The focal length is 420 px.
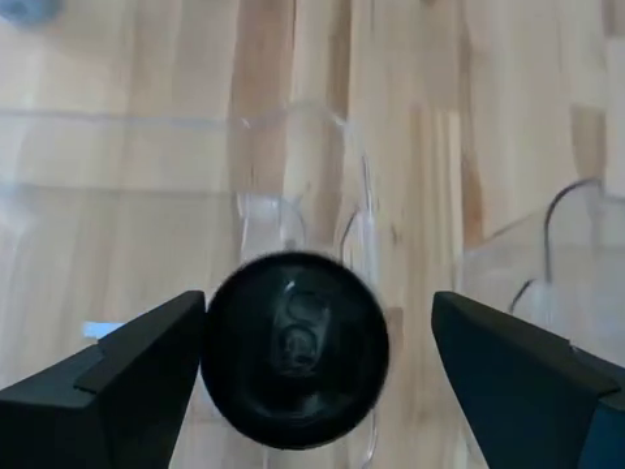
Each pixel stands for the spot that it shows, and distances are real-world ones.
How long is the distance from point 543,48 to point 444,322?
352 mm

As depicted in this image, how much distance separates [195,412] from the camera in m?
0.258

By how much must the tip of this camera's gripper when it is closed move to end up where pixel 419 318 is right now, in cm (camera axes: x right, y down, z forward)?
(7.0, 3.8, 18.6)

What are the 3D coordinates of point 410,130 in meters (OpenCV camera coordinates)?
(0.074, -0.078, 0.325)

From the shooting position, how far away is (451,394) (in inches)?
11.35

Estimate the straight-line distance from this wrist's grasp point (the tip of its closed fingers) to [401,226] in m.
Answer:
0.208

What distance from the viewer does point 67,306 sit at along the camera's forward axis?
0.258 m

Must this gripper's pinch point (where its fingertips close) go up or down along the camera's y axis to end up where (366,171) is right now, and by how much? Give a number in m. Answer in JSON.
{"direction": "up", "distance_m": 0.066}

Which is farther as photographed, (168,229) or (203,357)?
(168,229)

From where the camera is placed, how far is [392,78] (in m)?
0.332

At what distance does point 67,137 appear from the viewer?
0.280 m

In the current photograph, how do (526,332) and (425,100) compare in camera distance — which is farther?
(425,100)

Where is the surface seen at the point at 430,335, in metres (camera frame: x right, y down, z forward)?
(0.081, 0.069, 0.294)

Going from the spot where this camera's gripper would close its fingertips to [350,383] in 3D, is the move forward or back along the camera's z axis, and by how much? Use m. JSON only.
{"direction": "back", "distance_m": 0.029}

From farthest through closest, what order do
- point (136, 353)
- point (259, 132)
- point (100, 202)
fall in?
point (259, 132) → point (100, 202) → point (136, 353)

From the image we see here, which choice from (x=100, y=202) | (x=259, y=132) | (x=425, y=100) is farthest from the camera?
(x=425, y=100)

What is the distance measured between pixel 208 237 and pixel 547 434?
0.240 meters

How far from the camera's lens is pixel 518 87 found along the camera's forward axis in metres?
0.350

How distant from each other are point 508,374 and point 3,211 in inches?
11.97

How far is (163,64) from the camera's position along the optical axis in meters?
0.303

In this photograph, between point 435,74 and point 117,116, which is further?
point 435,74

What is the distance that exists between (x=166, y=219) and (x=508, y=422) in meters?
0.246

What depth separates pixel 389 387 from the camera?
28.2 cm

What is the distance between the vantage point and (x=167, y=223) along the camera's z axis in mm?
280

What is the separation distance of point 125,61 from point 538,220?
32.8cm

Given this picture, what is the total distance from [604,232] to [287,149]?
0.251 meters

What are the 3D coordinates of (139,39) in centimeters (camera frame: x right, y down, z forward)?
(-12.8, -14.4, 30.4)
